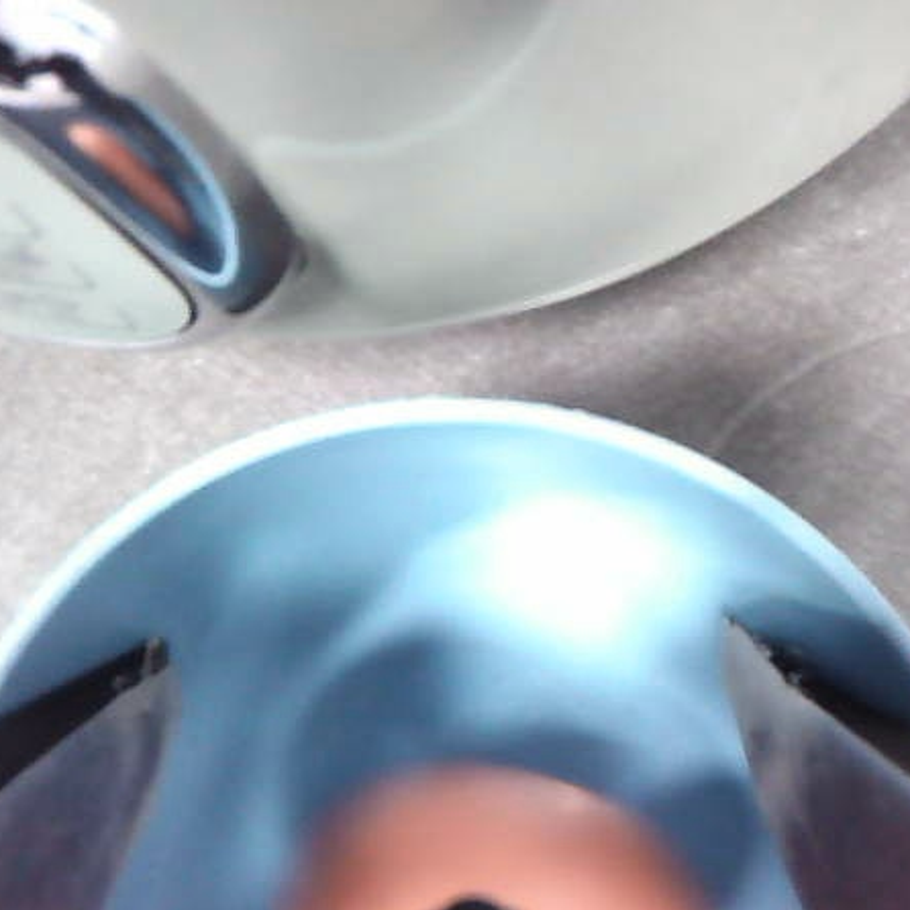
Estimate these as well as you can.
1. distance from fingertips to the brown egg located at (484, 880) (inches)? No need to be exact.
Roughly 1in
